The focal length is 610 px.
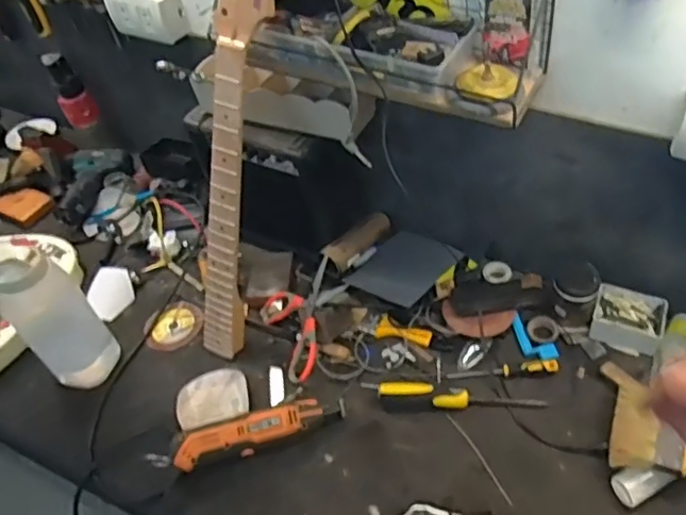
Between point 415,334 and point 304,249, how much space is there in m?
0.253

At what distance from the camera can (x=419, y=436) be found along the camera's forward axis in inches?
33.65

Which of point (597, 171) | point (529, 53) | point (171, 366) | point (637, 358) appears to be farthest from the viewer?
point (171, 366)

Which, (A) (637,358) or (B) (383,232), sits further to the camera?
(B) (383,232)

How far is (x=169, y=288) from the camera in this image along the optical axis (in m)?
1.127

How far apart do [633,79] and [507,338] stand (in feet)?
1.438

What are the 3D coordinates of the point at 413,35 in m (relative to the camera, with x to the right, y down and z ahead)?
(0.088, -0.275, 0.734)

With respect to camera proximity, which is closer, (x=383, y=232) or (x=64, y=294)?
(x=64, y=294)

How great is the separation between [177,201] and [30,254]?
341 millimetres

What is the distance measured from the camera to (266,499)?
83.3 centimetres

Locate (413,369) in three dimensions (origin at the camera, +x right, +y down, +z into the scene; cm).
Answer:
(11.1, 17.4, 94.4)

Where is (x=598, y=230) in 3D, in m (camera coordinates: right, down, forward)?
(0.379, -0.040, 0.859)

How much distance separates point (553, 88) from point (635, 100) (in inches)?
4.09

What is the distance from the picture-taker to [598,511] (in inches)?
29.62

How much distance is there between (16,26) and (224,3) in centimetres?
75.7

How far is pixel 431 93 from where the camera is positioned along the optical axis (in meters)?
0.717

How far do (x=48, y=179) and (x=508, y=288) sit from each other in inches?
38.53

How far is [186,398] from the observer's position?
0.966m

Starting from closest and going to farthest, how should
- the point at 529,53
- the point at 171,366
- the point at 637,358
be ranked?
the point at 529,53 < the point at 637,358 < the point at 171,366

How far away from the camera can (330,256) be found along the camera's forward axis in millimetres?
998

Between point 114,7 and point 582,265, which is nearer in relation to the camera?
point 582,265

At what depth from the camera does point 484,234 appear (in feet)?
3.262

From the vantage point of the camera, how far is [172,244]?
45.57 inches
